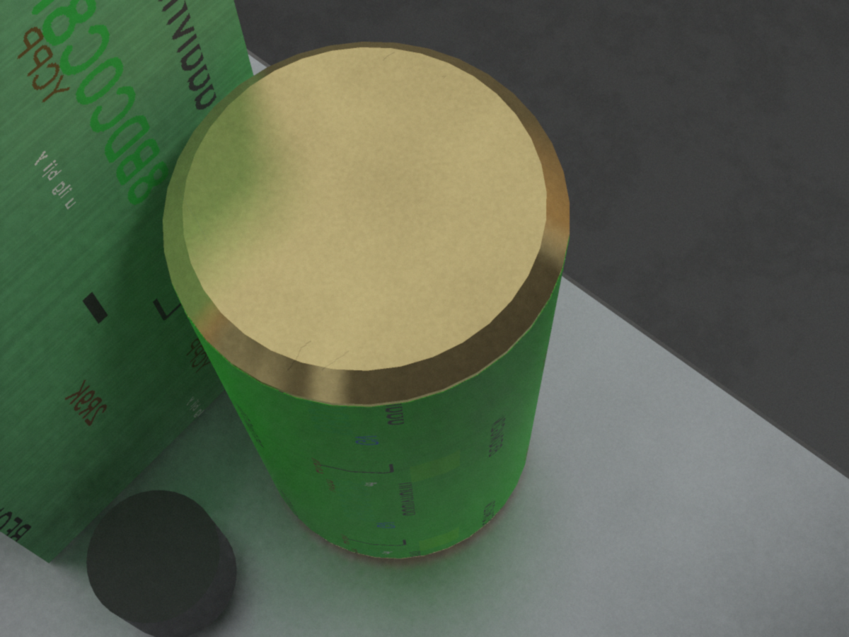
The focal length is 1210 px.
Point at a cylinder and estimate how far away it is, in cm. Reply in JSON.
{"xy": [161, 564], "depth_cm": 27.1}
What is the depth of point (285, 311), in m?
0.19
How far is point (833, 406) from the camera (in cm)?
97.7
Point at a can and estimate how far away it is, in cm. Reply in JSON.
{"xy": [375, 284], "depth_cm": 18.7}
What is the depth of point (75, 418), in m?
0.26
